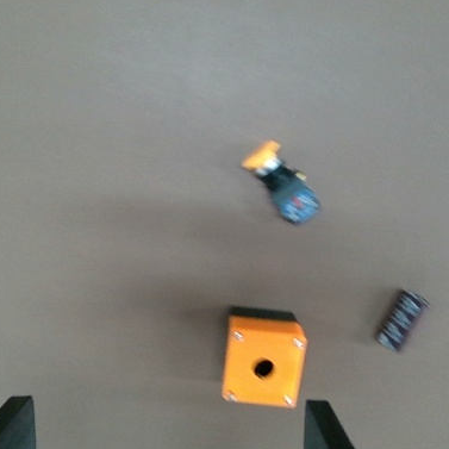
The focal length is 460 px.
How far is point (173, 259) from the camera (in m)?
0.491
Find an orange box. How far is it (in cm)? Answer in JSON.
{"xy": [266, 357], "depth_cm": 45.0}
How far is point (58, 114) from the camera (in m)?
0.456
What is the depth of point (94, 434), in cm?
54.7
